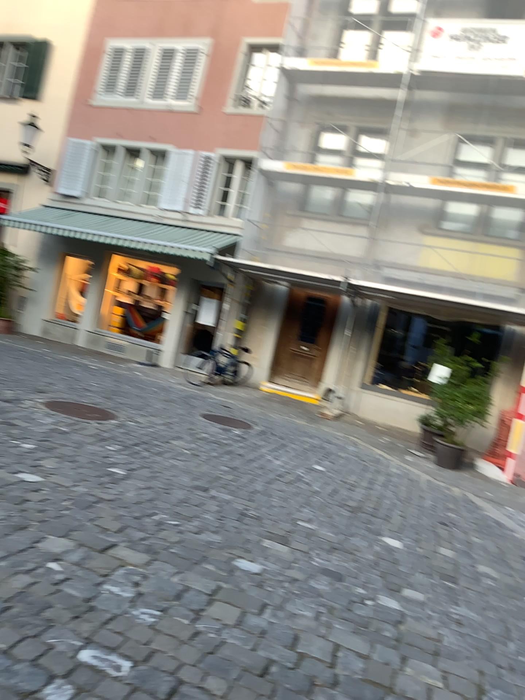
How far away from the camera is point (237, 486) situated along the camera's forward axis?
4.77m

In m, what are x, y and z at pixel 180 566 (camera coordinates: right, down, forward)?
(-0.41, 1.14, 2.96)

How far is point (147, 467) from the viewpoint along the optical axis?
4637mm

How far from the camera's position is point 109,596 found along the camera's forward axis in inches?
98.0

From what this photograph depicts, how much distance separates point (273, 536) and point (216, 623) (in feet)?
4.38

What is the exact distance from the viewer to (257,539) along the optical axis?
366cm

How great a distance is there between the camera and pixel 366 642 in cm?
266

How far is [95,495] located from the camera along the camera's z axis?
12.0 feet

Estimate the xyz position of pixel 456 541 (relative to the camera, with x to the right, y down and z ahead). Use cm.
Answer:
(160, 163, 476)

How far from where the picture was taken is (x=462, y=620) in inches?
125

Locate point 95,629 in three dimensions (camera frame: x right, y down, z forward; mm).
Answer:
(-638, 1102, 2232)

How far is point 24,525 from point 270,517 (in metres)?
1.80

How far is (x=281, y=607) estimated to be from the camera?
9.16ft

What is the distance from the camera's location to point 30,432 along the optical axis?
4.78 metres
